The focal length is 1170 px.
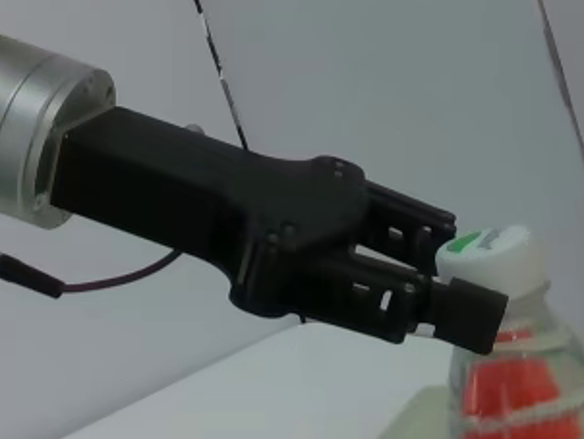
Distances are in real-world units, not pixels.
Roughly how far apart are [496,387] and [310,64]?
0.559 metres

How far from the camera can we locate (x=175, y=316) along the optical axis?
988mm

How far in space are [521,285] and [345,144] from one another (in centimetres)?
53.9

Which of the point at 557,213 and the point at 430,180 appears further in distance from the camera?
the point at 430,180

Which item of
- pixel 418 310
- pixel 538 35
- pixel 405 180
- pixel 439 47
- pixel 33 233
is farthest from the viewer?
pixel 33 233

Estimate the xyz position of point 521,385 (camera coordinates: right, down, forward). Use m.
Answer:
(0.066, 0.048, 0.339)

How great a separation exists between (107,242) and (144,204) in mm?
598

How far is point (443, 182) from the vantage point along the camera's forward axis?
0.788m

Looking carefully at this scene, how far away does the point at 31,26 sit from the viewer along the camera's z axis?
0.924 metres

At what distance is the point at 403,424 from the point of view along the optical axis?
0.575m

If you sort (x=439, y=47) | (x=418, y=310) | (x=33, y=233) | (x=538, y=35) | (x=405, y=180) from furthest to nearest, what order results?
(x=33, y=233)
(x=405, y=180)
(x=439, y=47)
(x=538, y=35)
(x=418, y=310)

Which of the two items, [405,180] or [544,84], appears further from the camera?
[405,180]

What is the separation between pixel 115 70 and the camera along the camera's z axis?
0.956 meters

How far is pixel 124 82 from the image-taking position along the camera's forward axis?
37.78 inches

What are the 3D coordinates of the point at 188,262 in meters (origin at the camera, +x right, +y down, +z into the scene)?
(-0.087, 0.036, 0.991)

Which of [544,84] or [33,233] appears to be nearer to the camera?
[544,84]

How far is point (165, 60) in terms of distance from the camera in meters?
0.976

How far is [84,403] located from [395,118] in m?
0.353

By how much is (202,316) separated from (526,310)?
2.205ft

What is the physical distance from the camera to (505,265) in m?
0.344

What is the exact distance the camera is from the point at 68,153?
1.217 feet

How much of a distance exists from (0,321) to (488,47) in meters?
0.447

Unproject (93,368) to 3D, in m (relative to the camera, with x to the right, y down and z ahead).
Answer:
(-0.159, 0.119, 0.957)
